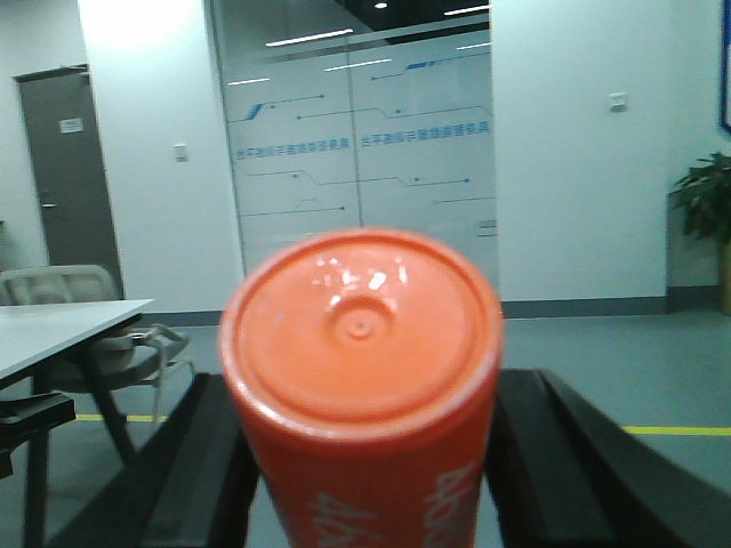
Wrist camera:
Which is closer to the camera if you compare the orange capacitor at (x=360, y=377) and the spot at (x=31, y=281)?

the orange capacitor at (x=360, y=377)

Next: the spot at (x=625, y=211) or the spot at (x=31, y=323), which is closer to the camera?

the spot at (x=31, y=323)

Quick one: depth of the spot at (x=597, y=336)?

about 295.5cm

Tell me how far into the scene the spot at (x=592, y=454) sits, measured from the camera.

about 8.2cm

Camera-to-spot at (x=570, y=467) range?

about 8.4cm

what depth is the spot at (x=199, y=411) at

about 9.8cm

